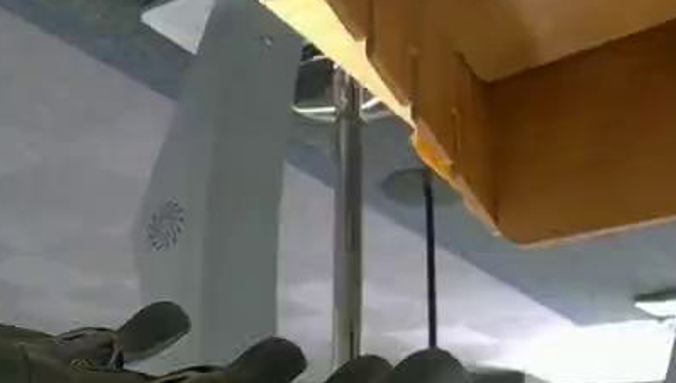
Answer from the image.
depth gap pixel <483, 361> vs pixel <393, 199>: 2.22 m.
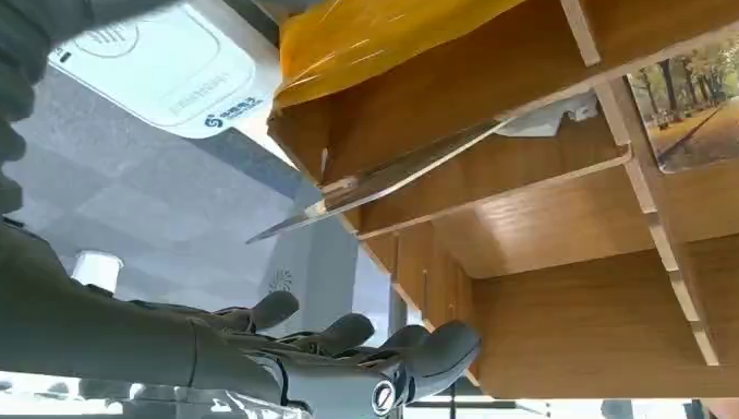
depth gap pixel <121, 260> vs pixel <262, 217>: 0.53 m.
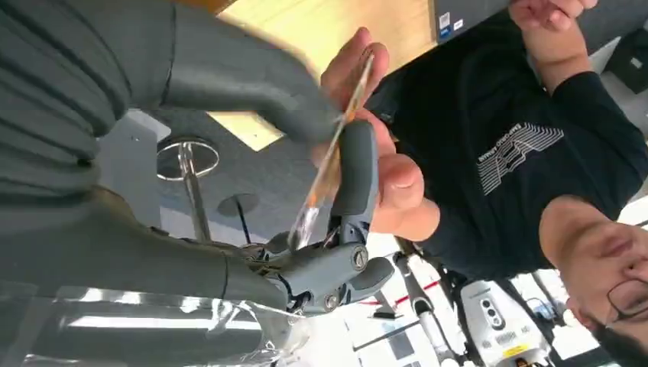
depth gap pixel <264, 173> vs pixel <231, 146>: 0.32 m.
